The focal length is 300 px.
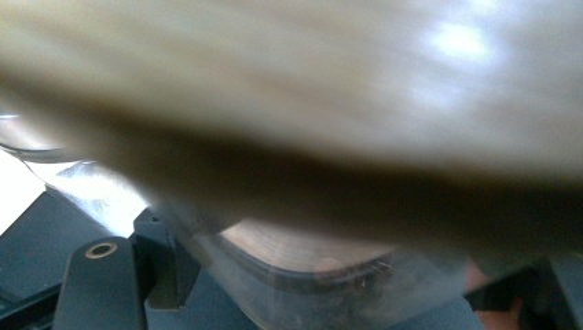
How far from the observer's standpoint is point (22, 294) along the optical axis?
14.3 centimetres

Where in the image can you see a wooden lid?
(289,88)

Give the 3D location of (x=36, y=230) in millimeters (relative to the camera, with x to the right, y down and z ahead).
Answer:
(-145, 38, 169)

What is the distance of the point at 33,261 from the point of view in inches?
6.25

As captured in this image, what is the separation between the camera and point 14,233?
0.169m

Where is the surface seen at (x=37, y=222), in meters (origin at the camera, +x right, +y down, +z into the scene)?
(-0.147, 0.033, 0.172)

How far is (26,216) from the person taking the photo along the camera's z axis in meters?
0.174

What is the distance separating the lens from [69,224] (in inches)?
6.75

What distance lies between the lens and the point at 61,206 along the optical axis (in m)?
0.178

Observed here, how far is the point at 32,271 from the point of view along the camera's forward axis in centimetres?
15.6

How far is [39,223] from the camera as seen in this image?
17.2 cm
